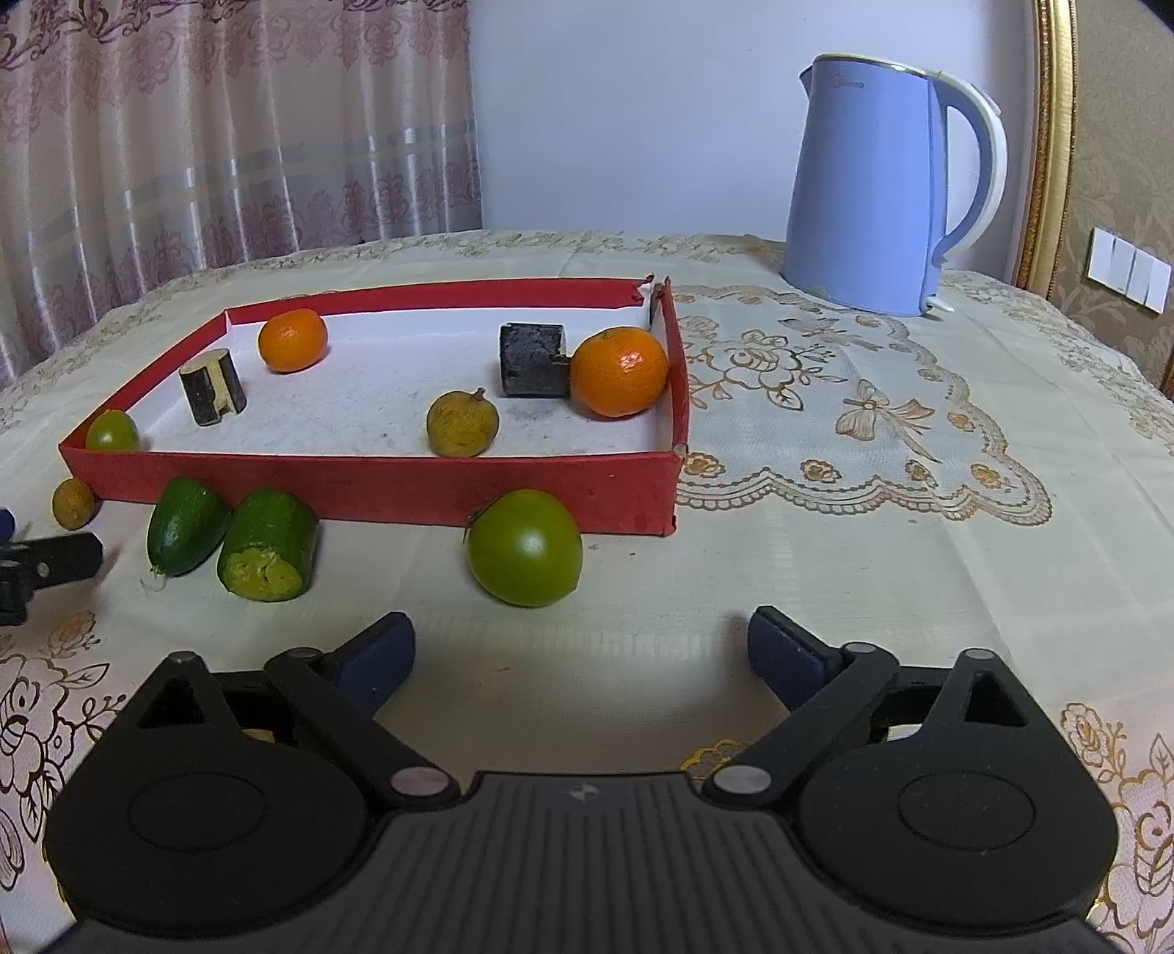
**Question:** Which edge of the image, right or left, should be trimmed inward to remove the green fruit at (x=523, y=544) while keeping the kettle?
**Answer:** Left

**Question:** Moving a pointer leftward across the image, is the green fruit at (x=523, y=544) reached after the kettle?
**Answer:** Yes

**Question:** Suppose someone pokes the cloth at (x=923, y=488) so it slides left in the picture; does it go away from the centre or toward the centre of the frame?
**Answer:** Toward the centre

